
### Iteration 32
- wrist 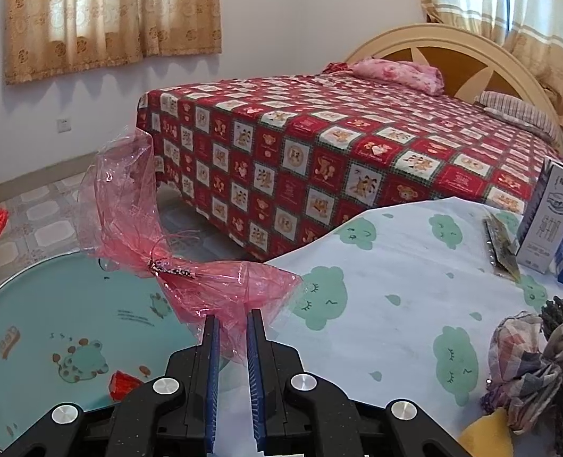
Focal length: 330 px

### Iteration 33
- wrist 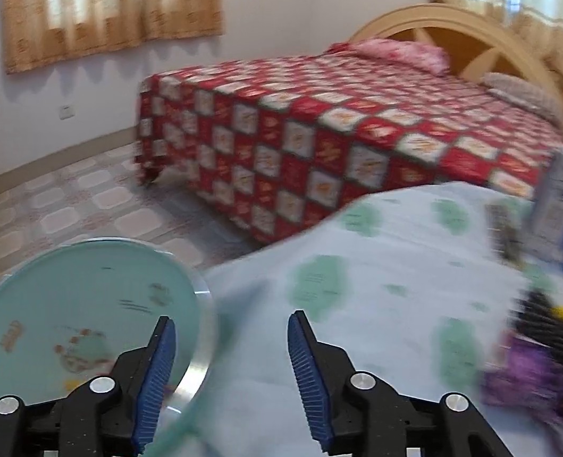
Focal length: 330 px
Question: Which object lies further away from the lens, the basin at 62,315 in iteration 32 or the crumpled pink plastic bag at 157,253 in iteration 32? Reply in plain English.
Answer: The basin is further.

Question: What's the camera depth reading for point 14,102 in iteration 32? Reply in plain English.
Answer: Point 14,102 in iteration 32 sits about 133.7 cm away.


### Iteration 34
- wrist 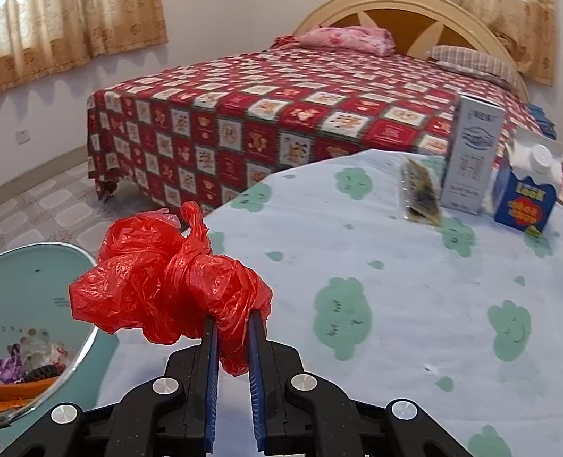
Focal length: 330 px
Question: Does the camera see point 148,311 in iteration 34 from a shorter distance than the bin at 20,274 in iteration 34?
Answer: yes

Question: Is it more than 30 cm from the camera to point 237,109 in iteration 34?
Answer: yes

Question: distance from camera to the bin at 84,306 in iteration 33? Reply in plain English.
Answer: It's about 31.2 cm away.

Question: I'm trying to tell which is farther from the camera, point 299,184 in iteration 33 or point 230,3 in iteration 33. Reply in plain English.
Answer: Point 230,3 in iteration 33 is deeper.

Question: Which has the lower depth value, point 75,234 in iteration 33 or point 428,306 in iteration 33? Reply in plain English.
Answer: Looks like point 428,306 in iteration 33.

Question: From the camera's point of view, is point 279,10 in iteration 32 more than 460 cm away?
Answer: no

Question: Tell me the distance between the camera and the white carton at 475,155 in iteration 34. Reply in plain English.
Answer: That's 31.3 cm.

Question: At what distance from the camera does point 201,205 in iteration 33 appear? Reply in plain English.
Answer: 145.4 cm.

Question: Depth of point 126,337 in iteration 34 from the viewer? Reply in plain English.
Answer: Roughly 19.9 cm from the viewpoint.

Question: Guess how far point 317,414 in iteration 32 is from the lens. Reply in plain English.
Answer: It's 6.4 cm away.

